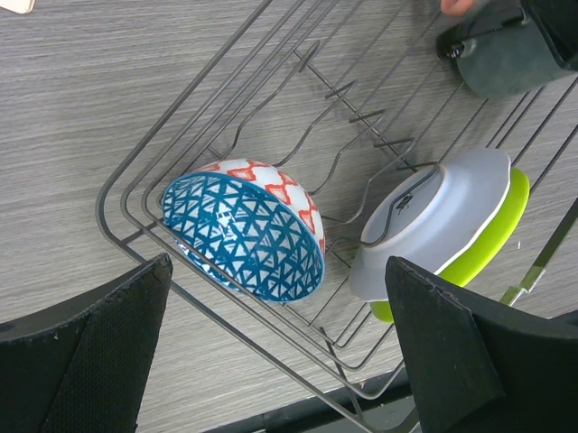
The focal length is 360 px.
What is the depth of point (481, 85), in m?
0.33
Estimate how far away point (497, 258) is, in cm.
38.3
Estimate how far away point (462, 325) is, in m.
0.09
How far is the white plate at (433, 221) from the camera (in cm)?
24.2
